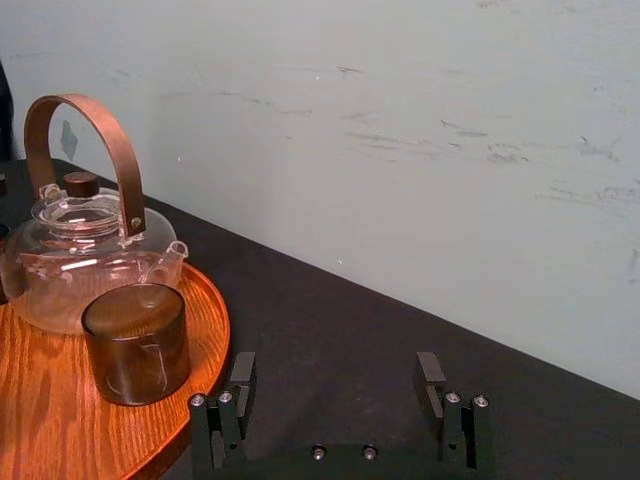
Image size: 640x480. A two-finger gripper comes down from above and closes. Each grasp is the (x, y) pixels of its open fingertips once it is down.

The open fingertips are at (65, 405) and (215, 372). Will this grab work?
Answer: No

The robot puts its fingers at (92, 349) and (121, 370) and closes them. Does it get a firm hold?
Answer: No

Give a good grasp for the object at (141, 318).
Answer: [[68, 356], [201, 329]]

